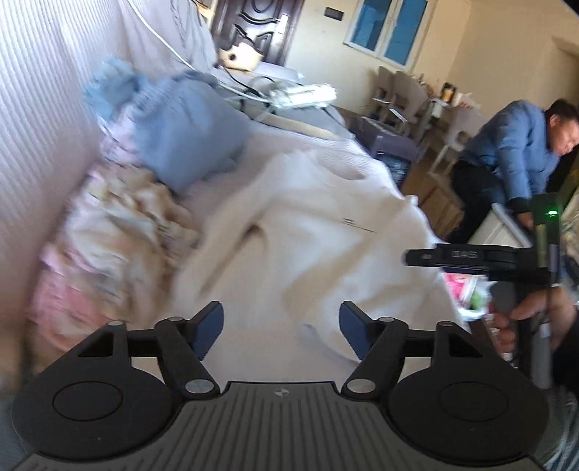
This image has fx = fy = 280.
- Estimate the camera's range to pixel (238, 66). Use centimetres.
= 137.7
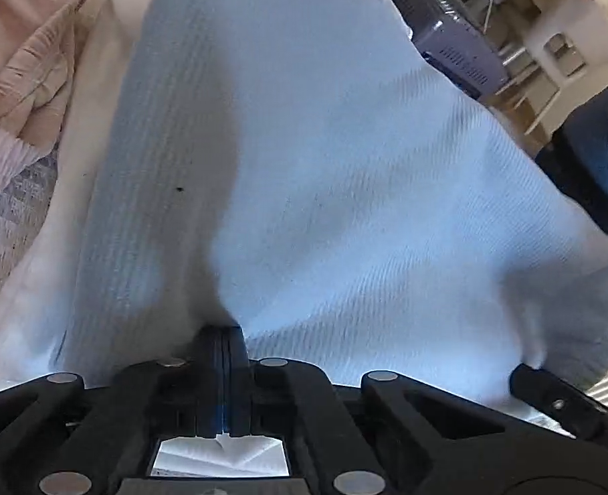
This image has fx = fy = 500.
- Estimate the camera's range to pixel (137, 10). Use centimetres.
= 18.5
